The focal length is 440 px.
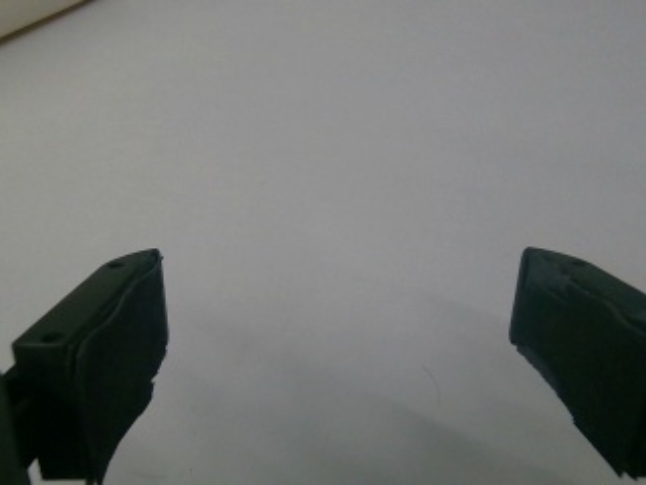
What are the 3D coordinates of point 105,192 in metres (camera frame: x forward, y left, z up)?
(0.192, 0.097, 0.022)

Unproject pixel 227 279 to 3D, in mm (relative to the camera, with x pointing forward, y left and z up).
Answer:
(156, 34, -13)

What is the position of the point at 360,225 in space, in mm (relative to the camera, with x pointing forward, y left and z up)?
(172, -14, 7)

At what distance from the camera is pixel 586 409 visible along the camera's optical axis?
0.078 m

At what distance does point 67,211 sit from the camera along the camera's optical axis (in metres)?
0.184

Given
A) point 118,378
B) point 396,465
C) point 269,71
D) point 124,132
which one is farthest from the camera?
point 269,71

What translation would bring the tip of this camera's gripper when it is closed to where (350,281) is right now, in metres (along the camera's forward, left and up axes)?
(0.041, -0.006, -0.007)

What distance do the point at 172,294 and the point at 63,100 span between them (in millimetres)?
175

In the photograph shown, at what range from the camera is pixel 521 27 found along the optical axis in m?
0.289

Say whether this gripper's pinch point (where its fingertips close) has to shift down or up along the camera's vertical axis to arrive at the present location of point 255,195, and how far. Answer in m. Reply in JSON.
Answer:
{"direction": "up", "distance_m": 0.027}

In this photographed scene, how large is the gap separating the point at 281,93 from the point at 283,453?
0.190 m

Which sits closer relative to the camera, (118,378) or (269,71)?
(118,378)

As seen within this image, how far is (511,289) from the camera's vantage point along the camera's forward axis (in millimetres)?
149

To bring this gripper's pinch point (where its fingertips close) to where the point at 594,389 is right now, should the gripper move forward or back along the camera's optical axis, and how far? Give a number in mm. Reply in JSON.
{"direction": "back", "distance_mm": 36}

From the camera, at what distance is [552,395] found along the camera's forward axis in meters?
0.124

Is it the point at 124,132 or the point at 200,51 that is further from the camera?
the point at 200,51

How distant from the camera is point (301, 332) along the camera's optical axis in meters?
0.140

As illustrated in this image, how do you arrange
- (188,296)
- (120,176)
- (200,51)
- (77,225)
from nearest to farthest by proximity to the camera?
(188,296)
(77,225)
(120,176)
(200,51)

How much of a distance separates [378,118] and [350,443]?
0.520 feet

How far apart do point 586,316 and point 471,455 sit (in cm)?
5.7

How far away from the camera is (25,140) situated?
0.223m

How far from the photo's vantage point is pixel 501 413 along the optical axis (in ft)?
0.399

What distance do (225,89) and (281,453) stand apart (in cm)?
20.3

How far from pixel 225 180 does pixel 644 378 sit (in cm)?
16.3

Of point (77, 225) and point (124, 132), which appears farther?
point (124, 132)

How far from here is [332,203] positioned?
0.595 feet

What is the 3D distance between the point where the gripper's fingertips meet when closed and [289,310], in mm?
40
